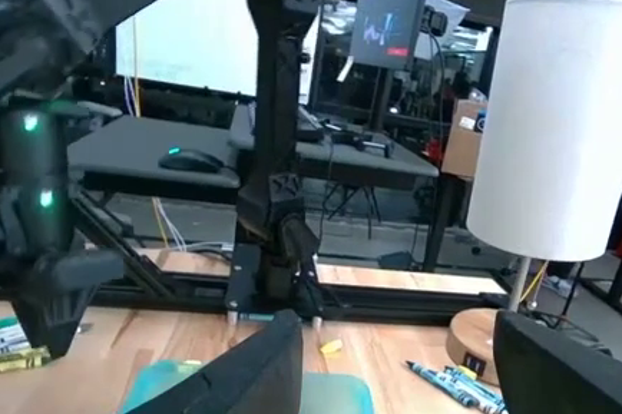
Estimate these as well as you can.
Looking at the gripper, is the blue crayon near <469, 401> off to its left or its right?
[A] right [B] left
A
Along the approach vector, what's the offset from the TCP to the blue crayon near <469, 401>?
[A] 25.3 in [B] 12.5 in [C] 51.0 in
B
